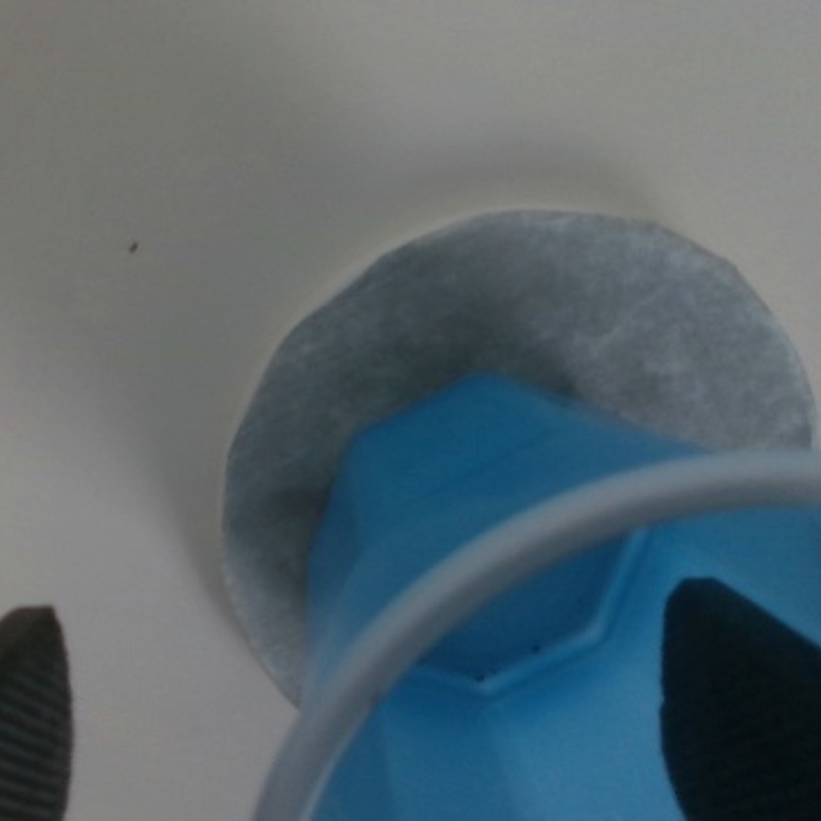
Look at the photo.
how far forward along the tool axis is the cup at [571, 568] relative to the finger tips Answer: Looks like 3.3 cm.
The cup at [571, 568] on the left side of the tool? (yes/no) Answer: no
